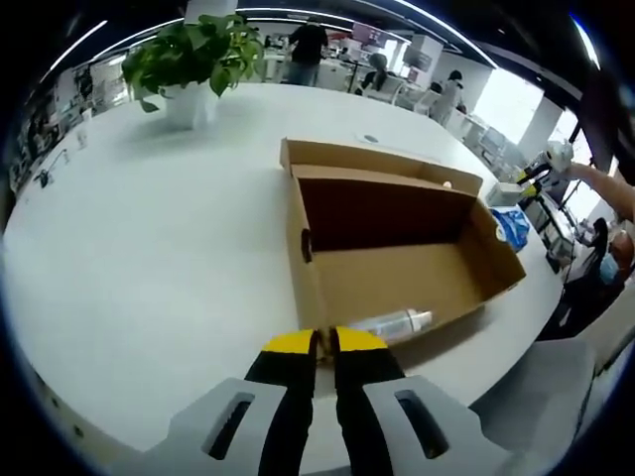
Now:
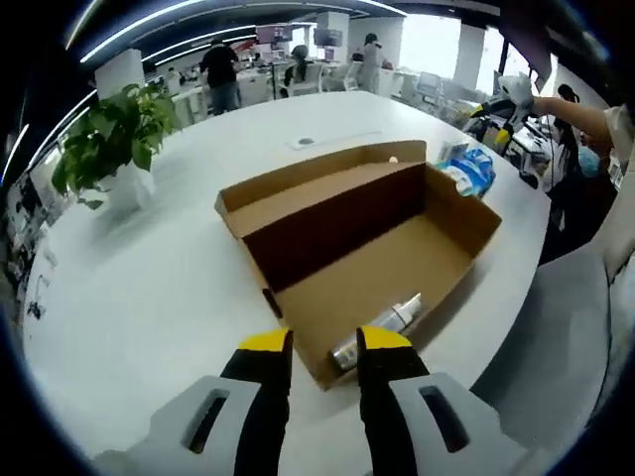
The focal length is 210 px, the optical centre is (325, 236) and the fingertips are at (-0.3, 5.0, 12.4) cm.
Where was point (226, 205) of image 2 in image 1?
[289, 153]
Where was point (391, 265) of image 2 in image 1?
[415, 275]
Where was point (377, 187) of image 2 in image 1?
[428, 199]
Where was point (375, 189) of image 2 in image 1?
[426, 200]
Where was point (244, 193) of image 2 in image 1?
[307, 152]
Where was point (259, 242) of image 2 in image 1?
[312, 192]
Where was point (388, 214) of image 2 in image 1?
[427, 230]
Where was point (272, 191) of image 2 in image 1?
[331, 164]
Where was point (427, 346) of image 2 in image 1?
[419, 365]
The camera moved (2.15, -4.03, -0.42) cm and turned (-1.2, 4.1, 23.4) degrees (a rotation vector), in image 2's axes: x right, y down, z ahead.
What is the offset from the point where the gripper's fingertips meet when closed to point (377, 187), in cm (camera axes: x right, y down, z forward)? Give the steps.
Same point in image 1: (428, 199)
Lens distortion: too large to triangulate
Estimated depth ~ 26.1 cm
Right of the camera ~ 6.7 cm
Down from the camera ~ -6.2 cm
Offset = (right, down, depth) - fingertips = (6.7, -6.2, 26.1) - (-0.3, 5.0, 12.4) = (7.0, -11.2, 13.7) cm
Between the fingers? no
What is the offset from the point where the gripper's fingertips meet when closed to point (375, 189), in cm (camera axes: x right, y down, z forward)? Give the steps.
Same point in image 1: (426, 200)
Lens distortion: too large to triangulate
Estimated depth ~ 26.2 cm
Right of the camera ~ 6.5 cm
Down from the camera ~ -6.0 cm
Offset = (right, down, depth) - fingertips = (6.5, -6.0, 26.2) - (-0.3, 5.0, 12.4) = (6.8, -11.0, 13.8) cm
Between the fingers? no
